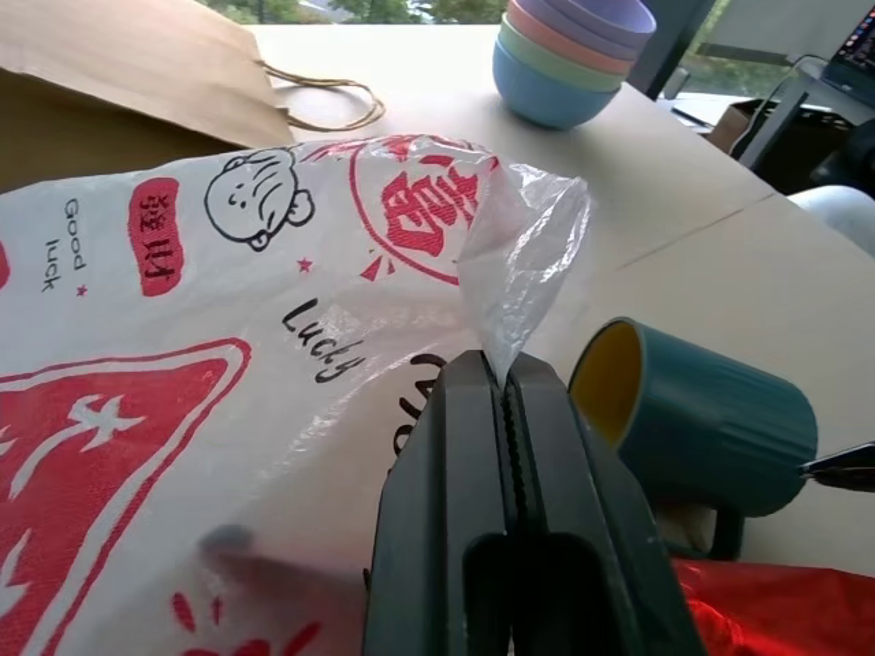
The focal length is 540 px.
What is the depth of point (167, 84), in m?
0.29
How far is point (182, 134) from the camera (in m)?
0.28
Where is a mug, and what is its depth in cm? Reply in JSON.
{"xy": [712, 431], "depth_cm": 22.7}
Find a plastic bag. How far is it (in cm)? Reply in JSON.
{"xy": [233, 327], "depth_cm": 13.5}
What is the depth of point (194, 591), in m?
0.09
